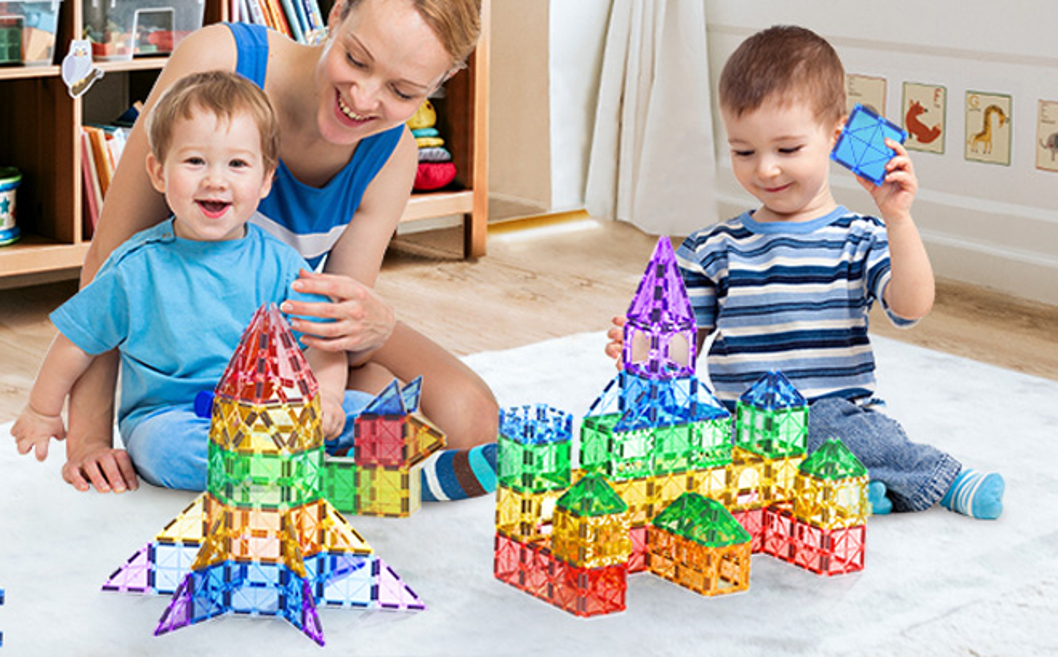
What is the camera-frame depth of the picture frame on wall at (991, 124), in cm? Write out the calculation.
Edge pixels: (988, 92), (987, 164)
Actual span across the line of sight ≈ 14.3 cm
Span in the image = √((988 - 987)² + (164 - 92)²) = 72 px
Focal length ≈ 1450 px
Depth = focal length × actual span / span in the image = 1450 × 14.3 / 72 = 288.0 cm
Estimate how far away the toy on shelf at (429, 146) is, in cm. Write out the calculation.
Edge pixels: (427, 99), (435, 191)
Actual span across the line of sight ≈ 19.1 cm
Span in the image = √((435 - 427)² + (191 - 99)²) = 92 px
Depth = focal length × actual span / span in the image = 1450 × 19.1 / 92 = 301.0 cm
